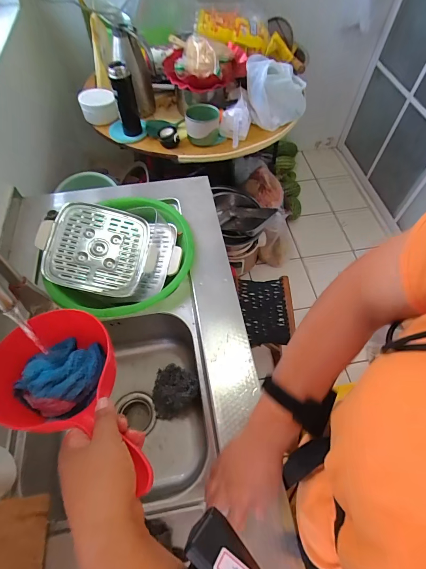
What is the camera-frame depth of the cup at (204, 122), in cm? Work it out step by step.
Edge pixels: (202, 103), (202, 146)
Actual span parallel to the image plane: about 12.8 cm
Span in the image = 146 - 103 = 43 px
Focal length: about 310 px
Depth = focal length * actual span / span in the image = 310 * 12.8 / 43 = 92.3 cm
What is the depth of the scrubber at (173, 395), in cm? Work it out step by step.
Edge pixels: (170, 363), (170, 420)
Actual span parallel to the image plane: about 13.3 cm
Span in the image = 420 - 363 = 57 px
Depth = focal length * actual span / span in the image = 310 * 13.3 / 57 = 72.3 cm
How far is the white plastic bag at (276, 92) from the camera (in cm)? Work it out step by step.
Edge pixels: (272, 59), (272, 131)
Actual span parallel to the image plane: about 21.4 cm
Span in the image = 131 - 59 = 72 px
Depth = focal length * actual span / span in the image = 310 * 21.4 / 72 = 92.1 cm
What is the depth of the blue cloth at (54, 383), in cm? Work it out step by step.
Edge pixels: (14, 383), (98, 383)
Actual span parallel to the image plane: about 10.9 cm
Span in the image = 98 - 14 = 84 px
Depth = focal length * actual span / span in the image = 310 * 10.9 / 84 = 40.2 cm
